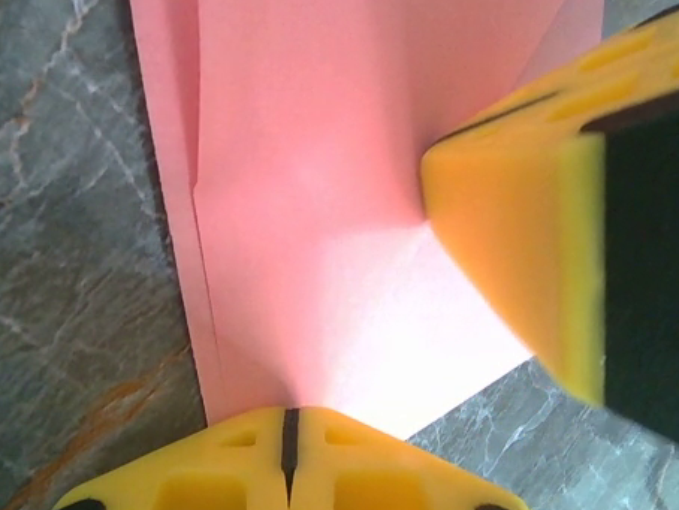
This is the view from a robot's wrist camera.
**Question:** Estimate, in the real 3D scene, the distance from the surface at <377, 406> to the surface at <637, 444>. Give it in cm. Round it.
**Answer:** approximately 12 cm

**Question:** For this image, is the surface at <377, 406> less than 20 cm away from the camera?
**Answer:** yes

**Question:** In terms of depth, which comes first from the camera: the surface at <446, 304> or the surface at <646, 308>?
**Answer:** the surface at <646, 308>

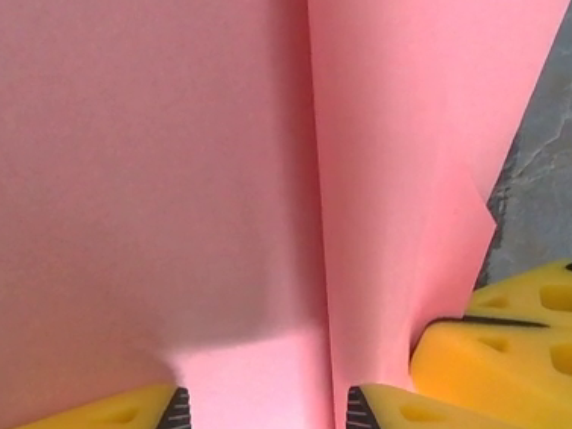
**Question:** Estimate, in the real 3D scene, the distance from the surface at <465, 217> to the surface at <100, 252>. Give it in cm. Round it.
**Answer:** approximately 7 cm

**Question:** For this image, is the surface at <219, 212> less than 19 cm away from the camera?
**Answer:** yes

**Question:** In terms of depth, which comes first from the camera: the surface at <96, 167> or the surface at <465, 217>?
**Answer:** the surface at <96, 167>

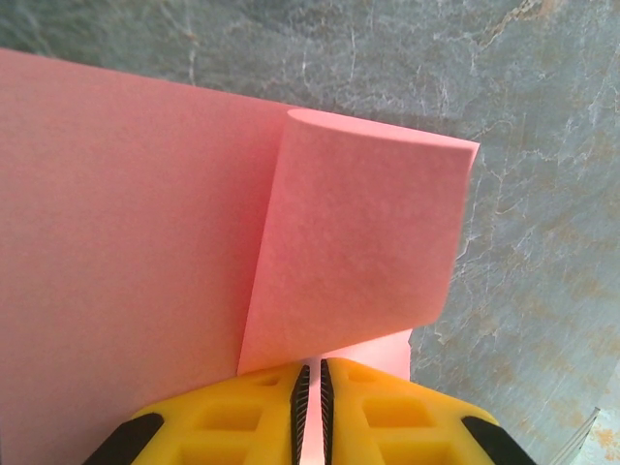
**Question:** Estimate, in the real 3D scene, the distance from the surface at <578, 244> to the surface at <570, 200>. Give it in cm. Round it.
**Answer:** approximately 5 cm

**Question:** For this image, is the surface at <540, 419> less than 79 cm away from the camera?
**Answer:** yes

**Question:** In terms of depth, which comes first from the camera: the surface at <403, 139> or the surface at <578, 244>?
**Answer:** the surface at <403, 139>

